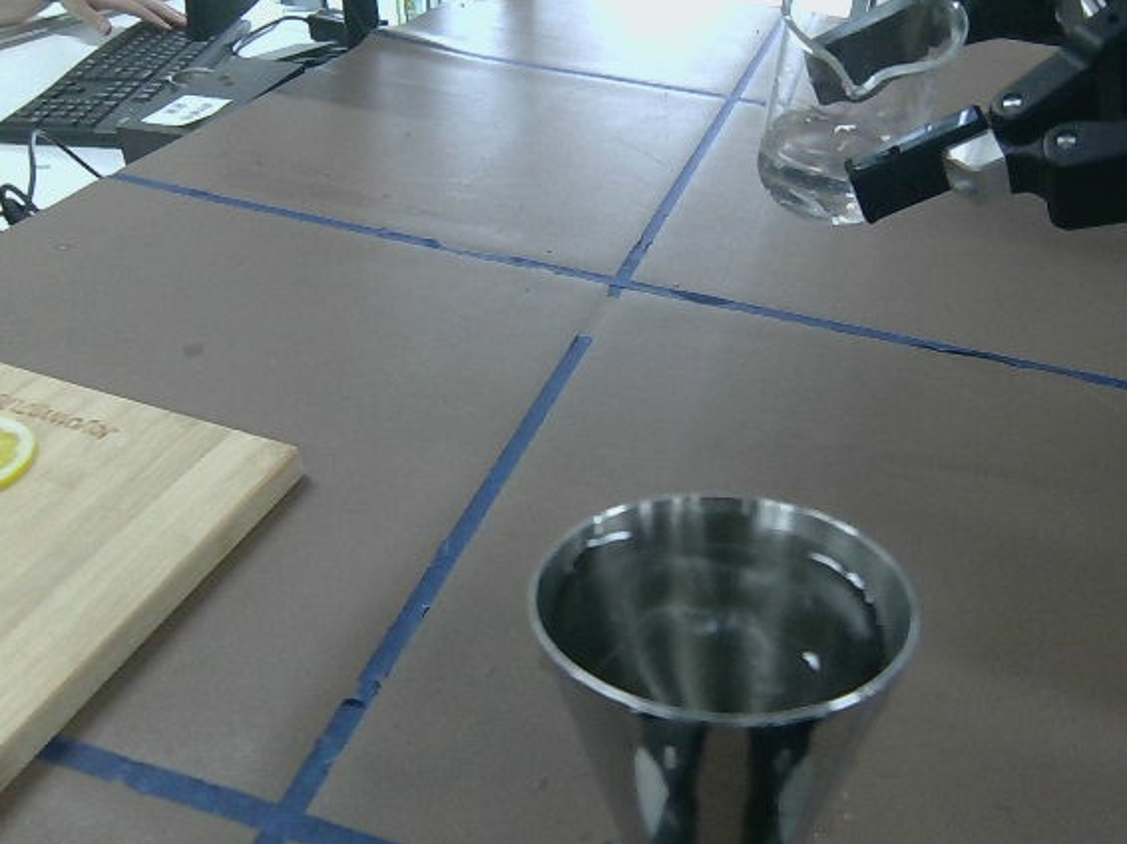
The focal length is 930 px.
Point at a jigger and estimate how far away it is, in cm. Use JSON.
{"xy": [727, 637], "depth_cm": 13.2}
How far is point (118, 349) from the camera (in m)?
0.52
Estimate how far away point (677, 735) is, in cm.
9.8
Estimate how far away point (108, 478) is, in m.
0.41
